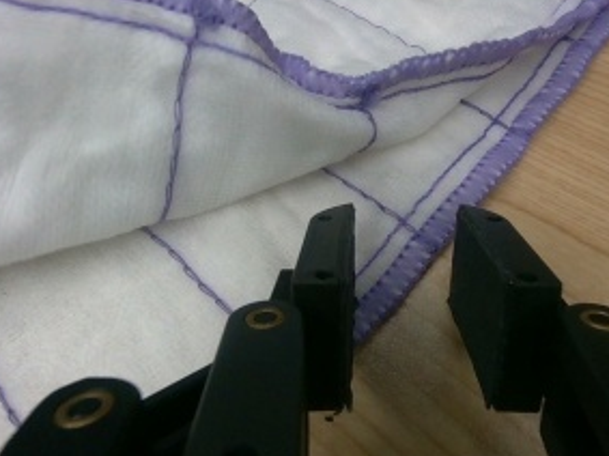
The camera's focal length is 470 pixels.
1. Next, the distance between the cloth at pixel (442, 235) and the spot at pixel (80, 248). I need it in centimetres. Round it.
8 cm.
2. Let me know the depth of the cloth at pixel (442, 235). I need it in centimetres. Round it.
11 cm.
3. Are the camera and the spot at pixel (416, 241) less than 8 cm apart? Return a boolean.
False
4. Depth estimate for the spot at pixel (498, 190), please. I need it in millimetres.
120 mm.
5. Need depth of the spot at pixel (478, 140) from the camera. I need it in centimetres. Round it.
13 cm.
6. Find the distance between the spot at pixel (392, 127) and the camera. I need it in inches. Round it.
5 in.
